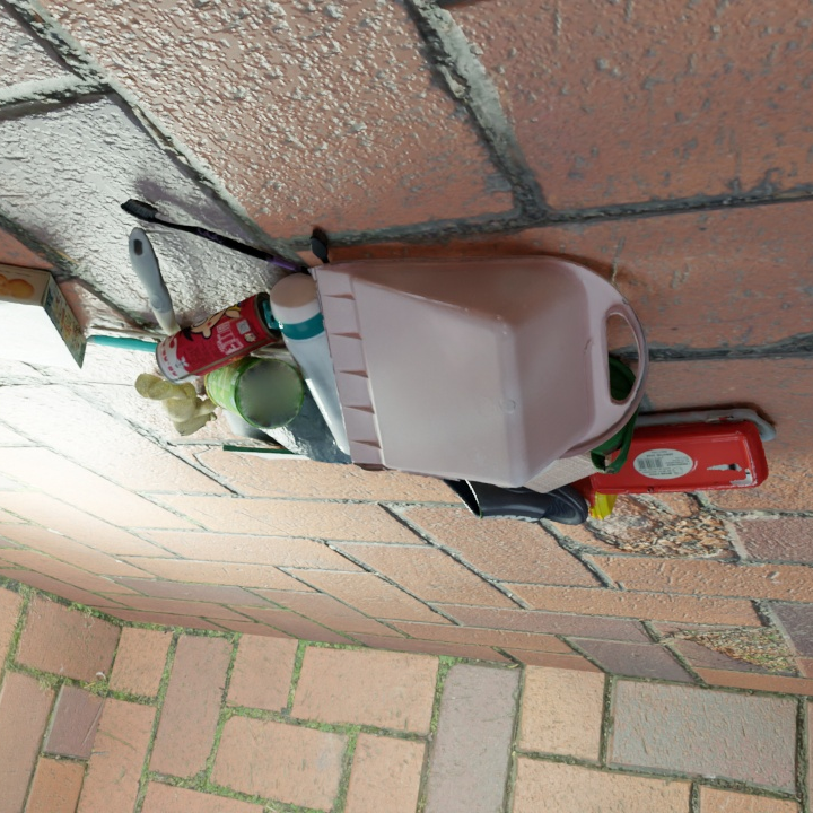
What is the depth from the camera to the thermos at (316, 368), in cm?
106.2
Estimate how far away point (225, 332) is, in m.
1.04
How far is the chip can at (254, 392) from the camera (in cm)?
111.4
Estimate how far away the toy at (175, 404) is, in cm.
132.2
